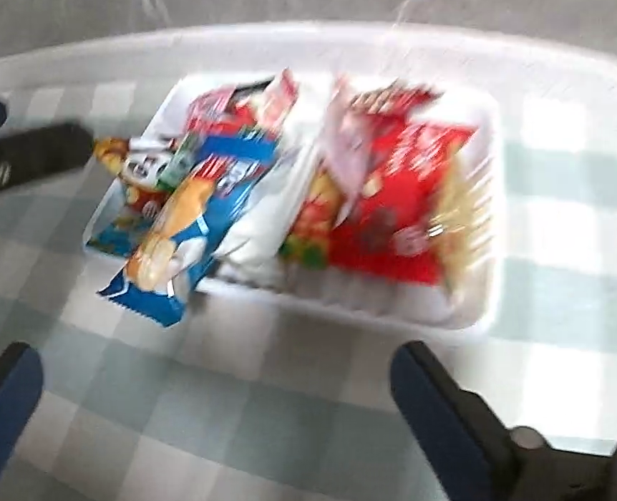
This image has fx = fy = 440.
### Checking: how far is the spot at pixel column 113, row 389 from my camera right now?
25.5 centimetres

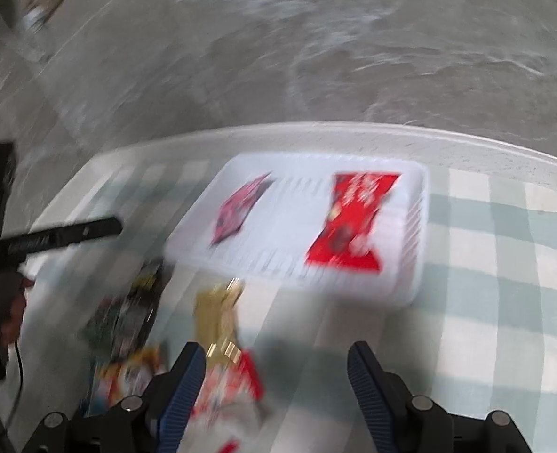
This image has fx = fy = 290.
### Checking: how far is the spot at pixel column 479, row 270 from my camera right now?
21.6 centimetres

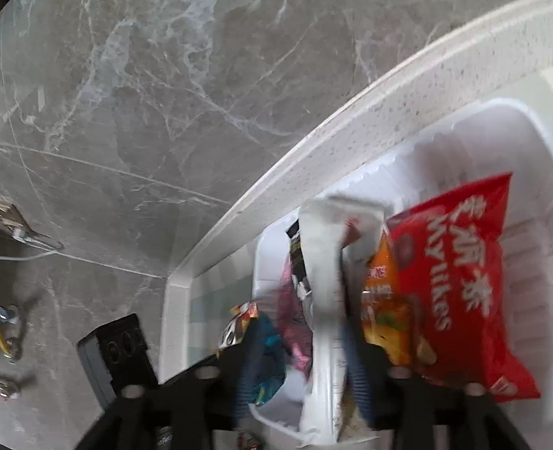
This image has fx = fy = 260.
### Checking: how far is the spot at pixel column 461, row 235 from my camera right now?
7.6 centimetres

